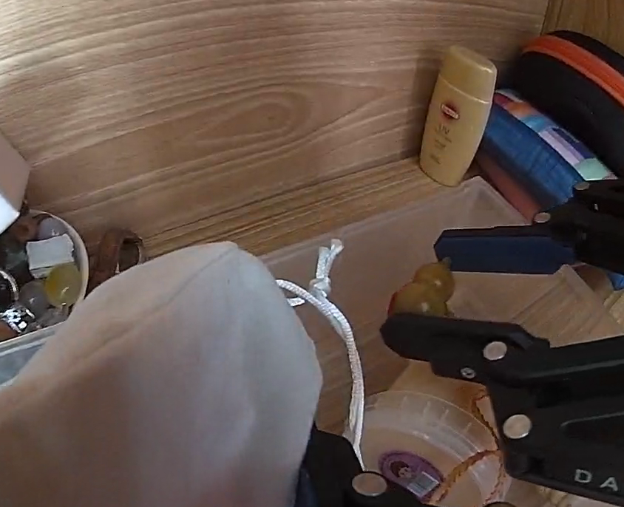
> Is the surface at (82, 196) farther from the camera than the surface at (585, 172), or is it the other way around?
the surface at (585, 172)
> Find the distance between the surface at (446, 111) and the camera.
approximately 307 millimeters
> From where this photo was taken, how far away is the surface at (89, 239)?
approximately 241 millimeters
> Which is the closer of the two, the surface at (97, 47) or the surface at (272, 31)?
the surface at (97, 47)
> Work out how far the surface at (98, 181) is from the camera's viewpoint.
approximately 226 millimeters
